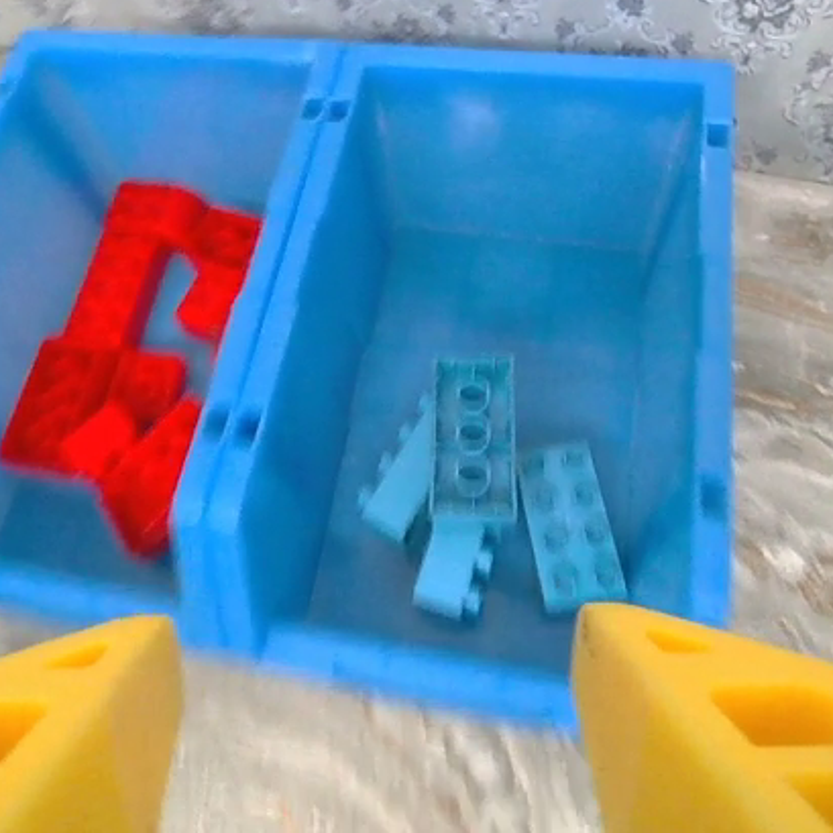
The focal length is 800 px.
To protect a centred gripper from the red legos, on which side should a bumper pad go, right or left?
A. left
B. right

A. left

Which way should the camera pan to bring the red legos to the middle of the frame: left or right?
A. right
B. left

B. left

